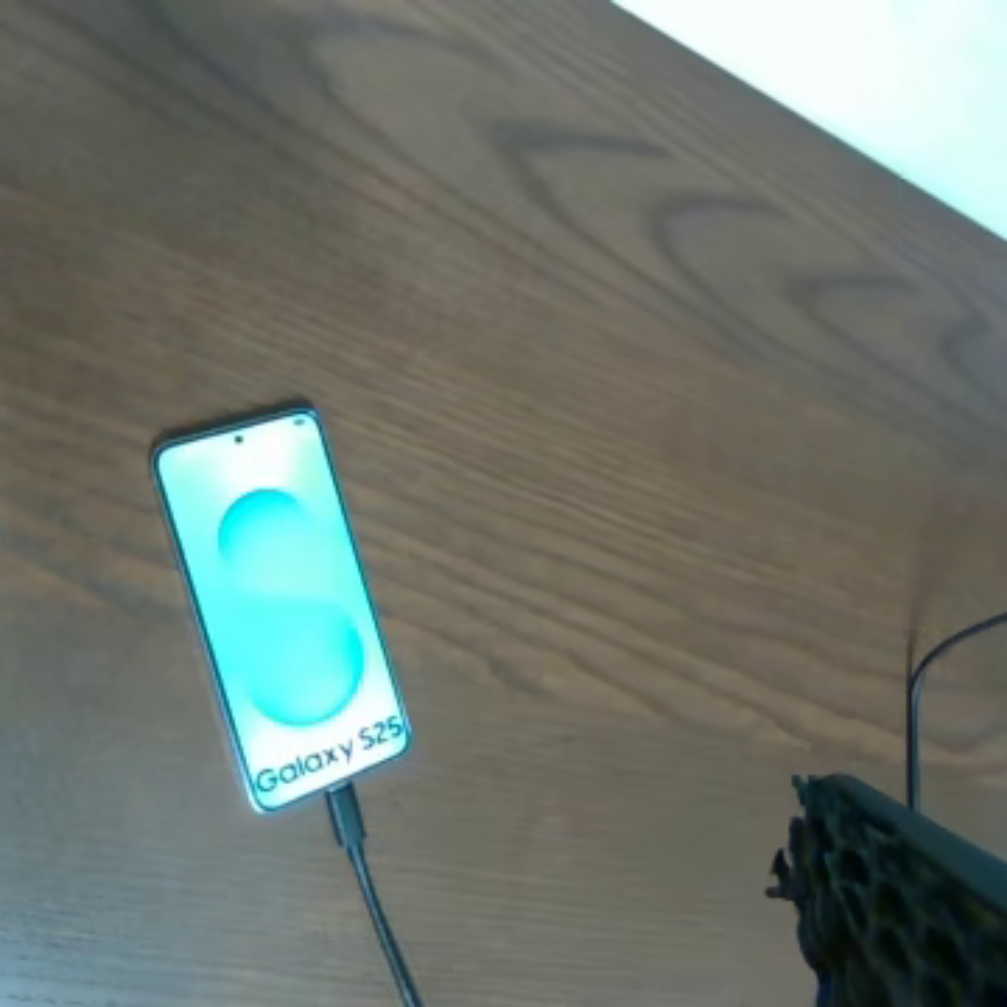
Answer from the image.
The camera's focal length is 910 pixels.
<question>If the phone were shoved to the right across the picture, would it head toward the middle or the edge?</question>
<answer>the middle</answer>
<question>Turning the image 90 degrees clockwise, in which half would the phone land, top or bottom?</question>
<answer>top</answer>
